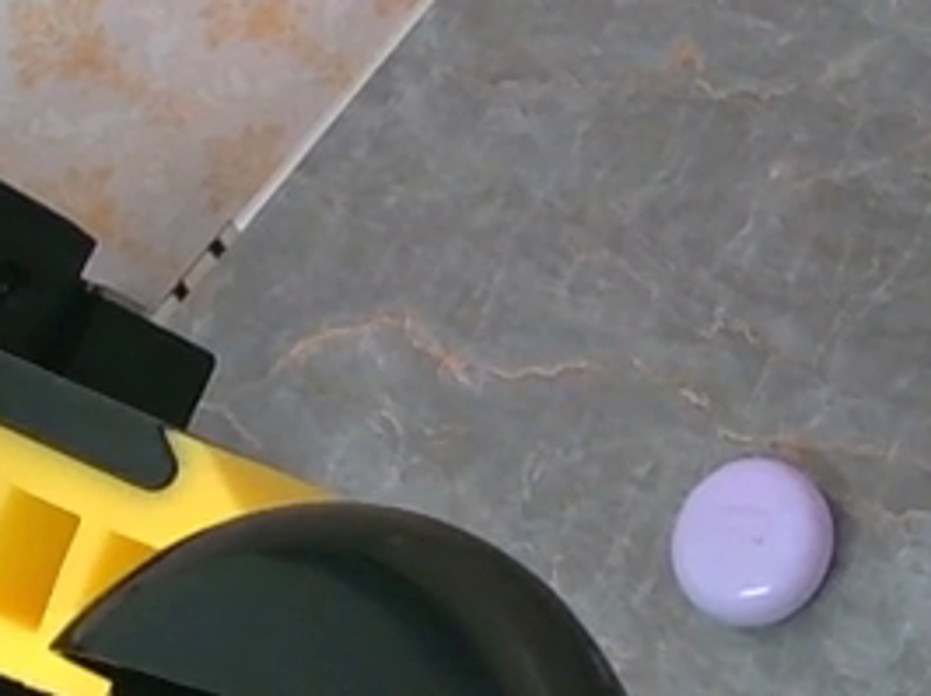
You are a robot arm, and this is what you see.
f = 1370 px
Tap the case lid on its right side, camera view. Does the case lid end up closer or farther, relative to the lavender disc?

Farther.

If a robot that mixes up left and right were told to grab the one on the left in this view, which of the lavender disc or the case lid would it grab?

The lavender disc.

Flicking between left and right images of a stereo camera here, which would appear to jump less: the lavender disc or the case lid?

The lavender disc.

